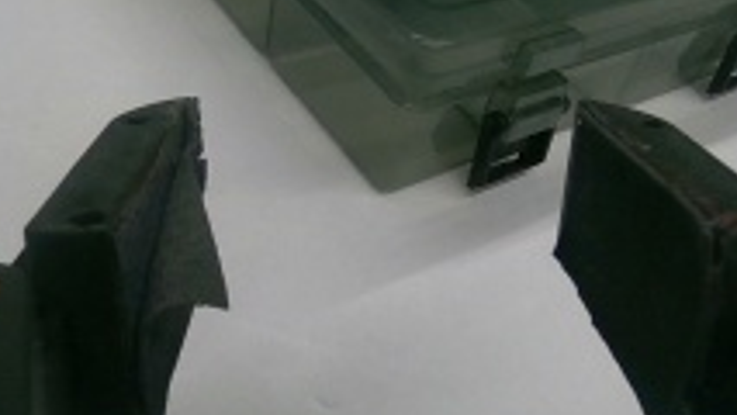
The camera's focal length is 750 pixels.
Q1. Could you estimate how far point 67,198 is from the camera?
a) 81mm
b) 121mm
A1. a

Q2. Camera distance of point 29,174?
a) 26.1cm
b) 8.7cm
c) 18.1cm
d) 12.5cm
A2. c

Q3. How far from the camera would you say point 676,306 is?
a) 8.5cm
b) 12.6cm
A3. a

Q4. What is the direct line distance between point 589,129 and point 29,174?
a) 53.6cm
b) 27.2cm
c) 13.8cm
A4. c

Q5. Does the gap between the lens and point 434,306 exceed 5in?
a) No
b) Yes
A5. b

